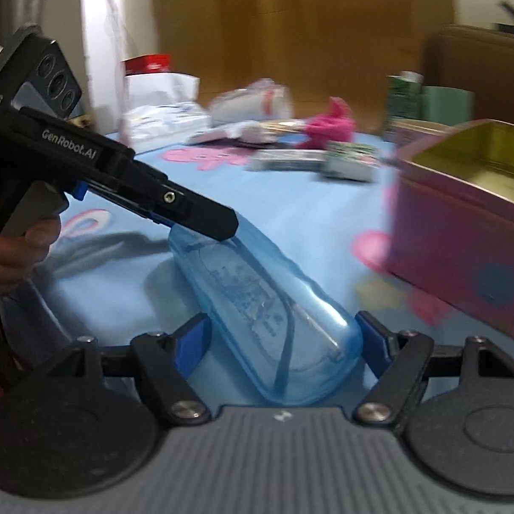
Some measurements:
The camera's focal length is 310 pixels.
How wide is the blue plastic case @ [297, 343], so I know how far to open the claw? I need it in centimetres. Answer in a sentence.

The real-world width of the blue plastic case @ [297, 343] is close to 4.2 centimetres.

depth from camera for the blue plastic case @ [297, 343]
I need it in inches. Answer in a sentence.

The z-distance from the camera to the blue plastic case @ [297, 343] is 4.4 inches.

